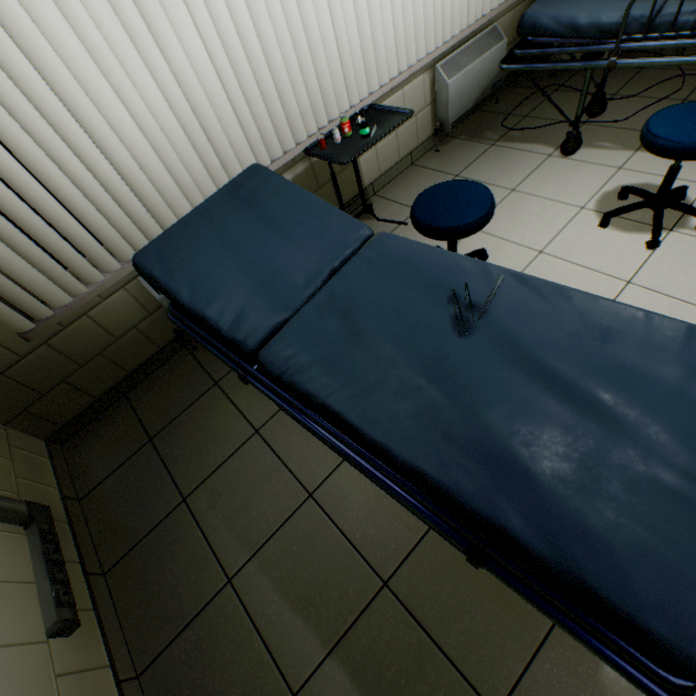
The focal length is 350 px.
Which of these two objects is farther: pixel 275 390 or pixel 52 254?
pixel 52 254

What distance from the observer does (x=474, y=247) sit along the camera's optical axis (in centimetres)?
240

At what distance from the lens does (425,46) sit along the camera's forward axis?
2566mm

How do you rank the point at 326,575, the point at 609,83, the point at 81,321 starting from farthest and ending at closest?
the point at 609,83 → the point at 81,321 → the point at 326,575

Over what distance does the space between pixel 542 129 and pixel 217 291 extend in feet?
10.4

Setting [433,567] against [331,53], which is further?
[331,53]

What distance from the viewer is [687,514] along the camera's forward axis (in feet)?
2.25

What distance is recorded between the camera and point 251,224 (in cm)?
148

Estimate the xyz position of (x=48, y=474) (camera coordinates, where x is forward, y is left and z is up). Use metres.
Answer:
(2.00, 1.71, -0.72)

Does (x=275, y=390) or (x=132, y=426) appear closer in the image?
(x=275, y=390)

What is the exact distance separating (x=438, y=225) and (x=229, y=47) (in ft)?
4.55

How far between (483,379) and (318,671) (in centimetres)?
129

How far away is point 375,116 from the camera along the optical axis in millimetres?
2239

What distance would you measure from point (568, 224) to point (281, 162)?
1.92 m

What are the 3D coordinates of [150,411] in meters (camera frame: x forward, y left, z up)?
(2.27, 1.28, -0.41)

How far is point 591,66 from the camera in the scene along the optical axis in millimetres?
2151

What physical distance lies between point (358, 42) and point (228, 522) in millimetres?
2890

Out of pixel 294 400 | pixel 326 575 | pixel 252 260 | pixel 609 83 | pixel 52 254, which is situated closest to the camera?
pixel 294 400

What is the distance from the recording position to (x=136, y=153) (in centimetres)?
174

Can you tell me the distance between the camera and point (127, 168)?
1730 millimetres

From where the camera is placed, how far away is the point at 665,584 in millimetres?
633

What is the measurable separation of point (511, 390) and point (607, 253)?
1.76m

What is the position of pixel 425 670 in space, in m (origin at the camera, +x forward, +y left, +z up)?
(1.26, -0.28, -1.15)
